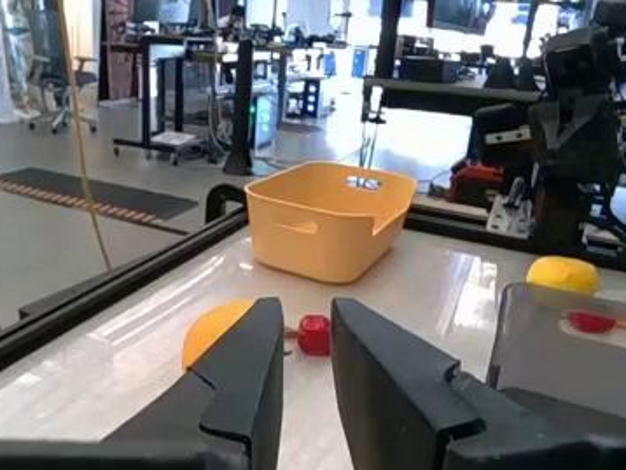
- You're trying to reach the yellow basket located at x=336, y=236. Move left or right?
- Right
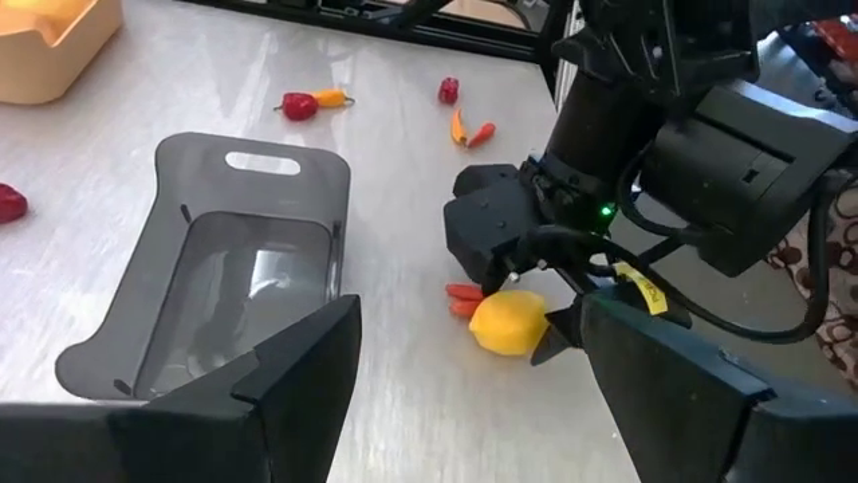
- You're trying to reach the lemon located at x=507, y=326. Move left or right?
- Right
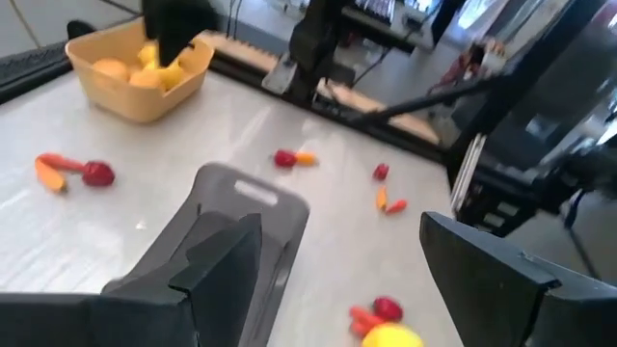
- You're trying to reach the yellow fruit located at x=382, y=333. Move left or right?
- Right
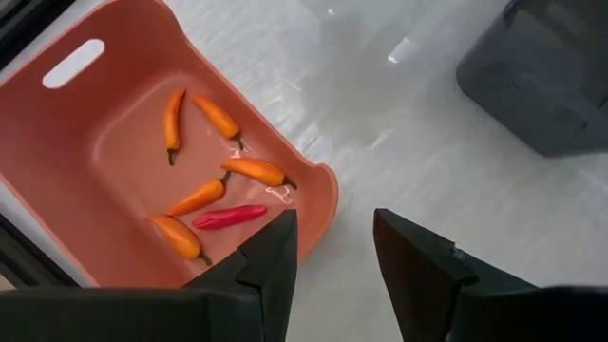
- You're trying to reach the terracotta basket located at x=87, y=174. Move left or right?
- Left
